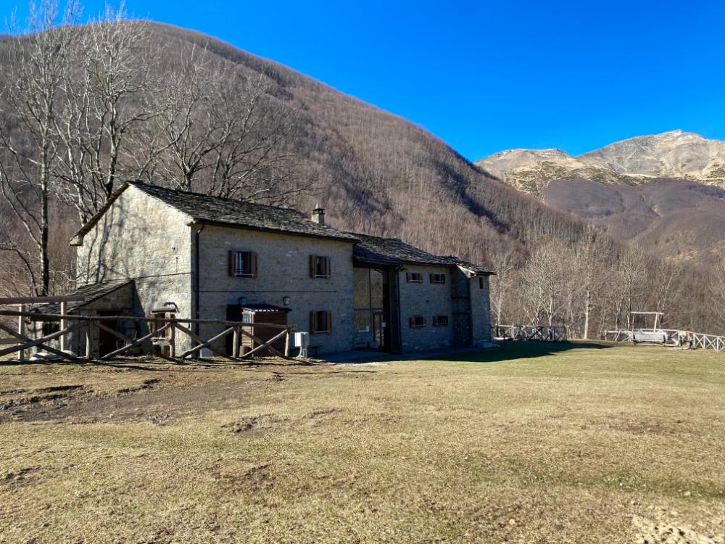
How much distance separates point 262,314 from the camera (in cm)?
1983

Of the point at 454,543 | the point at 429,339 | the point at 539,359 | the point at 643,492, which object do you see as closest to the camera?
the point at 454,543

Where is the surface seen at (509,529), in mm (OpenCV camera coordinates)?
(1314, 2300, 4238)

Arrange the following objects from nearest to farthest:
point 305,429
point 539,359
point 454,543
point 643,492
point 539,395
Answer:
point 454,543, point 643,492, point 305,429, point 539,395, point 539,359

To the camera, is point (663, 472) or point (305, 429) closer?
point (663, 472)

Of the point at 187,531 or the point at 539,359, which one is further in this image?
the point at 539,359

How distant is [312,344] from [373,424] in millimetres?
15386

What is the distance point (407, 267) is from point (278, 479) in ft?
77.3

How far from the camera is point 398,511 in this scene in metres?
4.56

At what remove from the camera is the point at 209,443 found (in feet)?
21.8

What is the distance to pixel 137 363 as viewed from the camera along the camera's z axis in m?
13.5

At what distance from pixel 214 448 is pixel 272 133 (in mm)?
33969

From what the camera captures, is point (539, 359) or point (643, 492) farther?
point (539, 359)

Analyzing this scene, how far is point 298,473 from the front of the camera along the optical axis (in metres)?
5.52

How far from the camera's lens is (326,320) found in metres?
23.8

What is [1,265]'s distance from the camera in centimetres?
3769

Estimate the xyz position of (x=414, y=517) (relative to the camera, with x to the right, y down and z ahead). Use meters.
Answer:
(0.49, 2.30, 4.45)

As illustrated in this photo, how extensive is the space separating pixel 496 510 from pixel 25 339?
12.0m

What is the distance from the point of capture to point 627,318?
5209 centimetres

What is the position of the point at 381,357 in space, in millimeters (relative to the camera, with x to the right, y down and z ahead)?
(947, 4199, 23344)

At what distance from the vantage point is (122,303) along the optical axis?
20891 mm

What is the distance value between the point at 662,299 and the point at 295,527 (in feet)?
208

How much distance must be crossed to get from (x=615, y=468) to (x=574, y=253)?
6231cm
